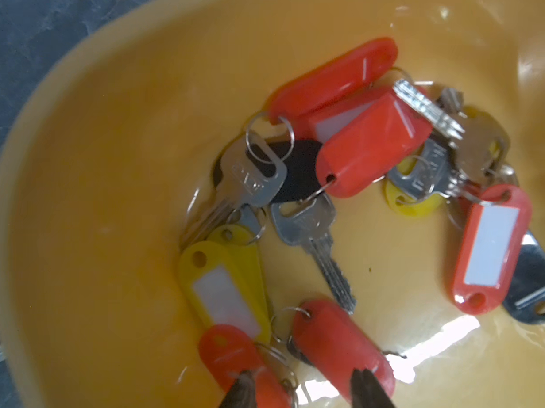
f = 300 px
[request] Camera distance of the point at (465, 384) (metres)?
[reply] ~0.113m
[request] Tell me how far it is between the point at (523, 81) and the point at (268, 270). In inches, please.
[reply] ~4.4in
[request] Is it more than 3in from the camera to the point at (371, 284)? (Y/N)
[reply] Y
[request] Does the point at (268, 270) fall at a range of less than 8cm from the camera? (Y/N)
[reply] N
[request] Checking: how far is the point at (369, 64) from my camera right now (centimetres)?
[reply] ~9.7cm
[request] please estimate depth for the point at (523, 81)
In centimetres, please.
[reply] ~9.3cm
